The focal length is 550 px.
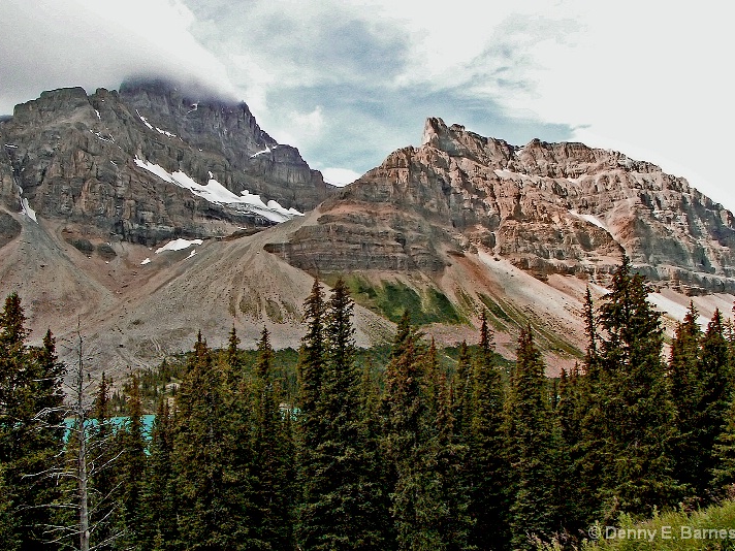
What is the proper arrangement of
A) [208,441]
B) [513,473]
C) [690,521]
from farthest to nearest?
[513,473]
[208,441]
[690,521]

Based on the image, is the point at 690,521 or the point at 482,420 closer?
the point at 690,521

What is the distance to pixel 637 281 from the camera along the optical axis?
2586 centimetres

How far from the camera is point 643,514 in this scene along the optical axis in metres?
21.5

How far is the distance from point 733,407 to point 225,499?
24505 mm

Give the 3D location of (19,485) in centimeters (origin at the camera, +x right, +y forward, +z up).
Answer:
(-1335, 2095, -806)

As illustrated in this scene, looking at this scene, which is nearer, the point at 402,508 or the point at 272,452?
the point at 402,508

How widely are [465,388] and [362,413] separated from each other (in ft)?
46.5

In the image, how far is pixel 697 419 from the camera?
100 ft

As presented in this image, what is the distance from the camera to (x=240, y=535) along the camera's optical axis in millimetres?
27484

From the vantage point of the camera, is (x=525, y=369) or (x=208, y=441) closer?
(x=208, y=441)

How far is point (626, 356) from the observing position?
2521 centimetres

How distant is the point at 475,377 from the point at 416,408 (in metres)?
14.0

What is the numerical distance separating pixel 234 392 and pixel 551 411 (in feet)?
62.9

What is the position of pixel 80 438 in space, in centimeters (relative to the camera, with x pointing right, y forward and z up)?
(-758, 1441, -429)

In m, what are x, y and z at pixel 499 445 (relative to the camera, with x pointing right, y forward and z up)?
(8.45, 35.21, -10.92)

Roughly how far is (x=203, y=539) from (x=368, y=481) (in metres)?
8.36

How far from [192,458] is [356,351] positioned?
9943mm

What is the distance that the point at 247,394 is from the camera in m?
34.4

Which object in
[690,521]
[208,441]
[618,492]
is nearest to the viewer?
[690,521]

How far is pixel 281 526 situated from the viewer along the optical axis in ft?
107

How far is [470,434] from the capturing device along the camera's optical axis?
36582 mm

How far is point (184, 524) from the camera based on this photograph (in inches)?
1127
